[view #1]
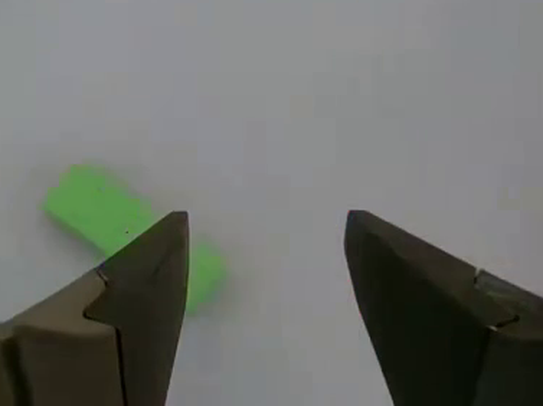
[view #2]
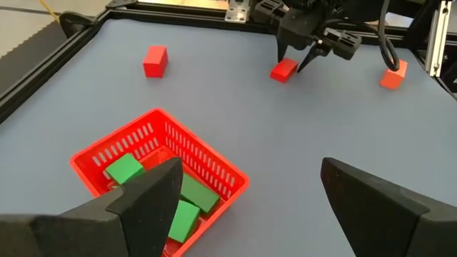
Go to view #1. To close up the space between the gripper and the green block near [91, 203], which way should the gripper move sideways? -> left
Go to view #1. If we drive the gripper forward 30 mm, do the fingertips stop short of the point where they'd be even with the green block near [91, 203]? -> yep
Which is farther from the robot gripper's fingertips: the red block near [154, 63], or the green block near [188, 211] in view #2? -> the red block
